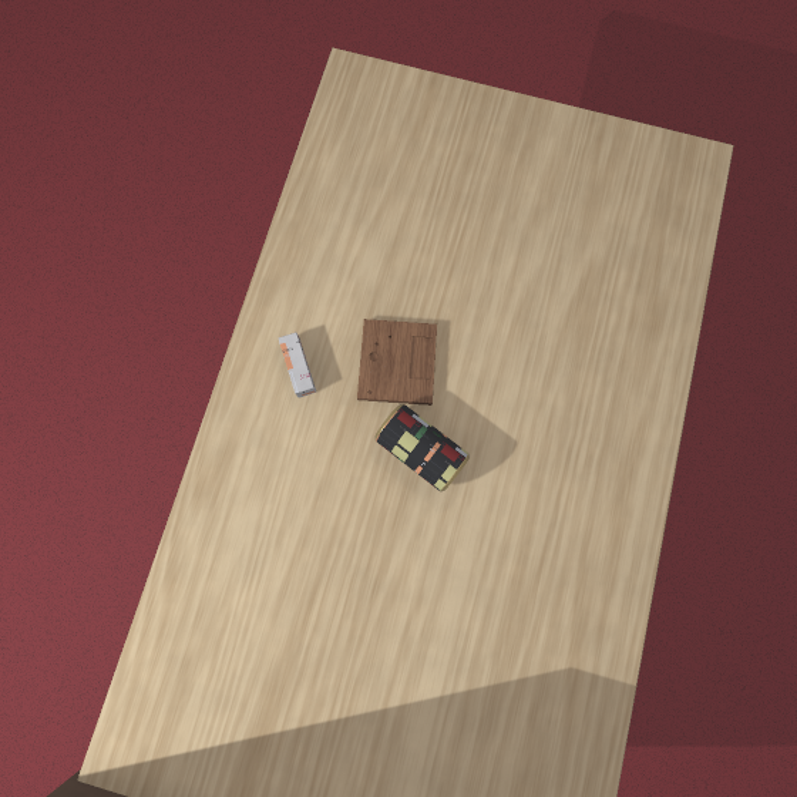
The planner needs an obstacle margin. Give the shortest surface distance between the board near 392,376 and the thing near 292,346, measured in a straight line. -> 2.4 inches
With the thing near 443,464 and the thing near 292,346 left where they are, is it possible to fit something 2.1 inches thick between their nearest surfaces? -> Yes
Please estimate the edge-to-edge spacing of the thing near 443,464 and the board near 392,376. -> 0.4 inches
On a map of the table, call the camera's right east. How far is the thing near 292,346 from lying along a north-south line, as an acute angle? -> 20°
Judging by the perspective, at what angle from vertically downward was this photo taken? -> 12°
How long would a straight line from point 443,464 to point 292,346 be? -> 10.9 inches
